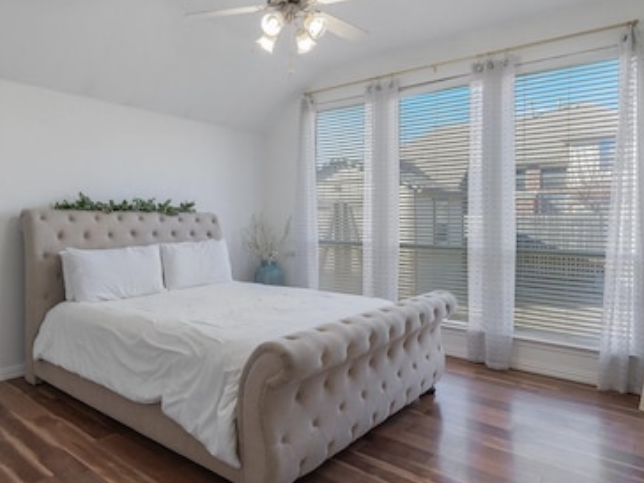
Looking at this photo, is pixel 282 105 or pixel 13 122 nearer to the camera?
pixel 13 122

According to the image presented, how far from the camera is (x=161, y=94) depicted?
4.00 metres

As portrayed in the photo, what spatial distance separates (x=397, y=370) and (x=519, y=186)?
2.11m

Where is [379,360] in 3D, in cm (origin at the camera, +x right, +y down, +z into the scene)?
(28, 64, 259)

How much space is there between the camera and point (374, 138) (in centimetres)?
458

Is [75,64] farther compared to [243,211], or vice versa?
[243,211]

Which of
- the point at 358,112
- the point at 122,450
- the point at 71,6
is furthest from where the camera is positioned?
the point at 358,112

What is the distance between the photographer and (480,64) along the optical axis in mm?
4057

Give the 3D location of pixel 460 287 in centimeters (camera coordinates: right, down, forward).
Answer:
(117, 40, 437)

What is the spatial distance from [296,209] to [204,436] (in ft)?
11.0

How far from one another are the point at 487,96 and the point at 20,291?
4.14 meters

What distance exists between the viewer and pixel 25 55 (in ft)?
9.53

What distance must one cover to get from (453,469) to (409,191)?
8.76 feet

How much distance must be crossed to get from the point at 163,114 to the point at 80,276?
2018 mm

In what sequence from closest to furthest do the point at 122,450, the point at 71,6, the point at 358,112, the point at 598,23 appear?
the point at 122,450 < the point at 71,6 < the point at 598,23 < the point at 358,112

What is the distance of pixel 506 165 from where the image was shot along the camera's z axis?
4.00 m

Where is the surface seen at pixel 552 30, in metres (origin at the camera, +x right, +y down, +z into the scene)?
(1.72, -1.65, 3.84)

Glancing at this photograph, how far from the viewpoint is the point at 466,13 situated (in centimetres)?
376

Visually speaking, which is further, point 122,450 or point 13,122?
point 13,122

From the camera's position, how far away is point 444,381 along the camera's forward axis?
3.70 meters

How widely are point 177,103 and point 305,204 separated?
1.77 meters

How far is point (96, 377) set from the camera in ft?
8.25

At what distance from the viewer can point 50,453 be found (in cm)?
218
